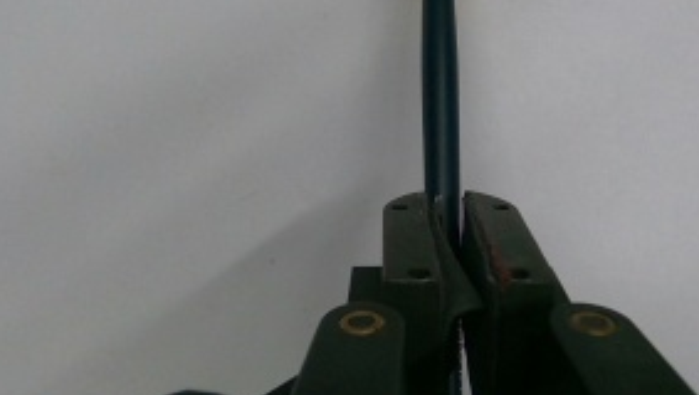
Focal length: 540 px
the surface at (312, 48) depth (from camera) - 14 cm
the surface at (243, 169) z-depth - 14 cm
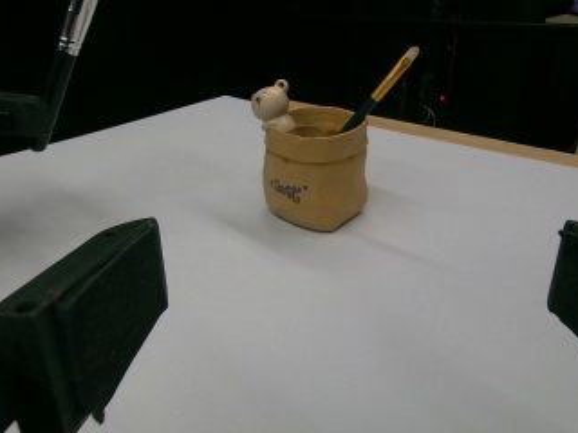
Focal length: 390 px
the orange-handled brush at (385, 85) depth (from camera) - 27 cm
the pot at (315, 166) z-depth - 27 cm
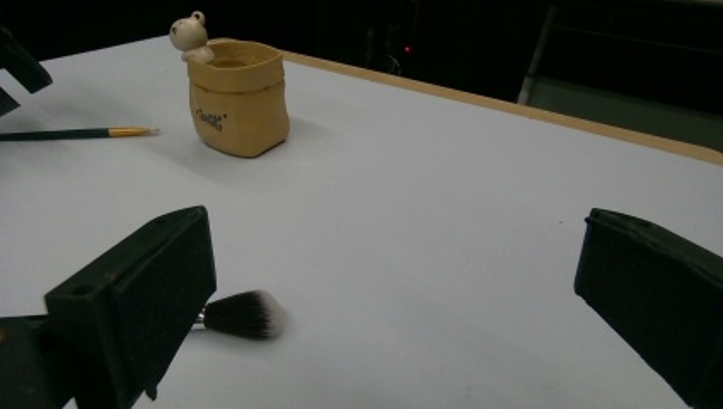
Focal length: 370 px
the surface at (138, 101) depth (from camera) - 41 cm
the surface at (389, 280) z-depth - 21 cm
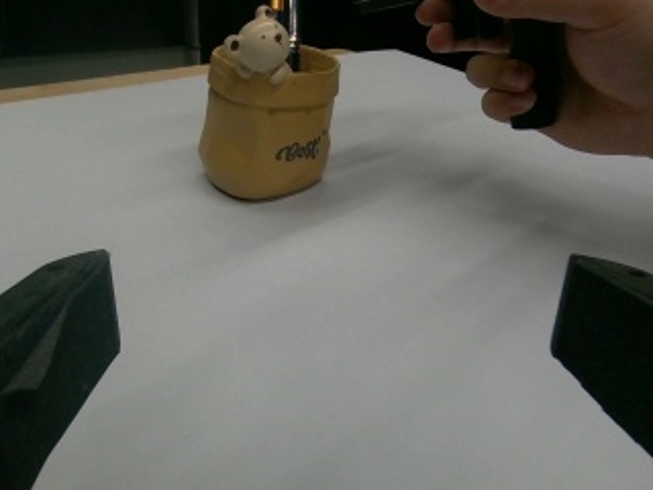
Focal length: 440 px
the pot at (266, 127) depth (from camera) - 25 cm
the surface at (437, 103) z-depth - 49 cm
